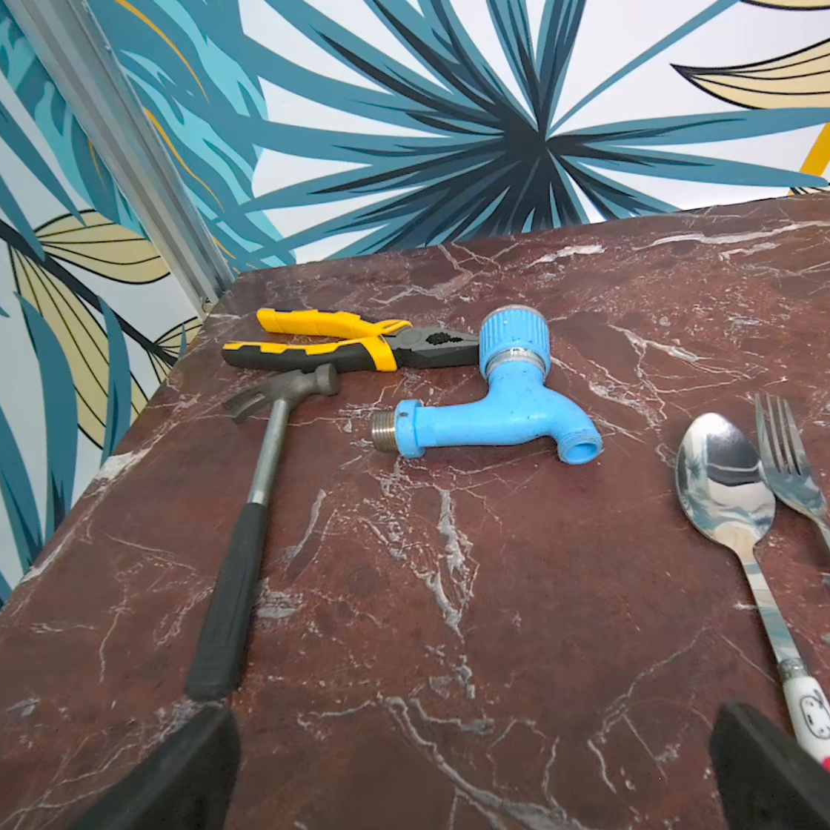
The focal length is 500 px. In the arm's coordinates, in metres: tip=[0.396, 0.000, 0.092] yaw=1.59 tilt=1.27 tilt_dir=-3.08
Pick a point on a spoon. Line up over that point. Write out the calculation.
Spoon: at (728, 502)
Where the gripper would land: (510, 822)
Gap right in the picture ≈ 0.092 m
Gap up in the picture ≈ 0.092 m
Picture right, in the arm's axes = (cos(yaw), sin(yaw)) = (cos(1.59), sin(1.59)) = (-0.019, 1.000)
Picture up, in the arm's axes = (-sin(yaw), cos(yaw)) = (-1.000, -0.019)
Move = gap right × picture right + gap up × picture up = 0.092 × (-0.019, 1.000) + 0.092 × (-1.000, -0.019) = (-0.094, 0.090) m
Target = tip + move = (0.396, 0.000) + (-0.094, 0.090) = (0.302, 0.090) m
Length of the move = √((-0.094)² + 0.090²) = 0.130 m
Lined up before moving (within 0.02 m)? 0.130 ≥ 0.02, so no
